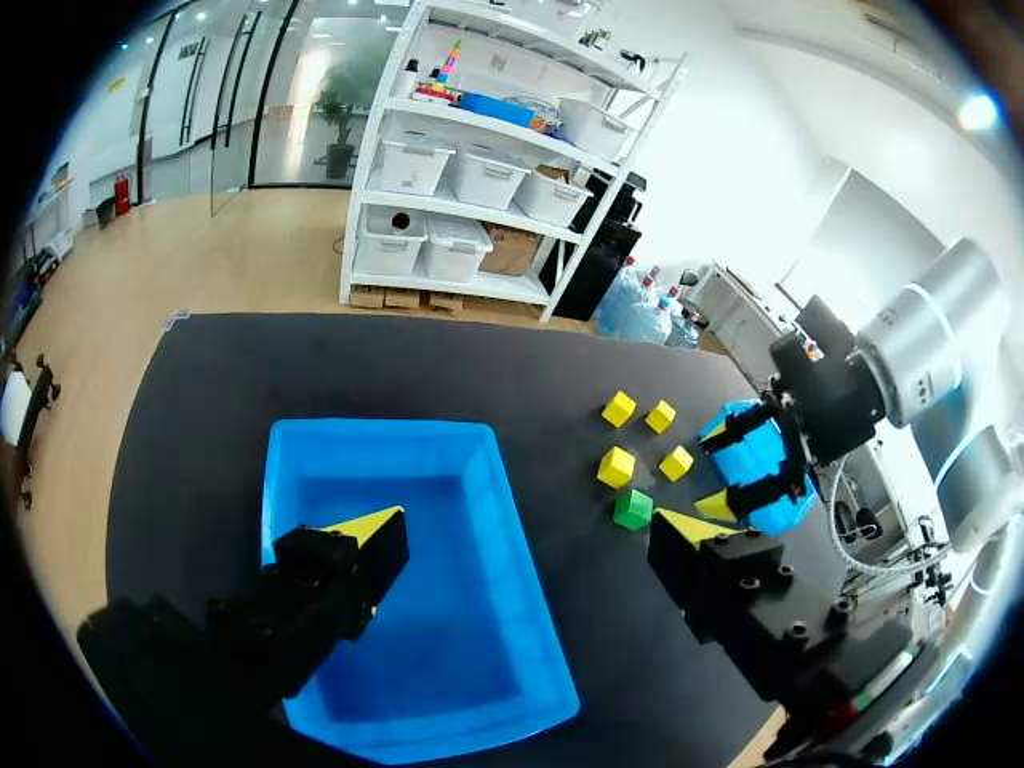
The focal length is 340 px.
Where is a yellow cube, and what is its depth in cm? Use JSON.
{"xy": [616, 464], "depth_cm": 34.7}
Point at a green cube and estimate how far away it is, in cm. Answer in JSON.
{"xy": [634, 508], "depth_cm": 31.8}
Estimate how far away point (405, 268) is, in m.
1.40
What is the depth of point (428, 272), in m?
1.48
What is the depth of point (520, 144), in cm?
145.5
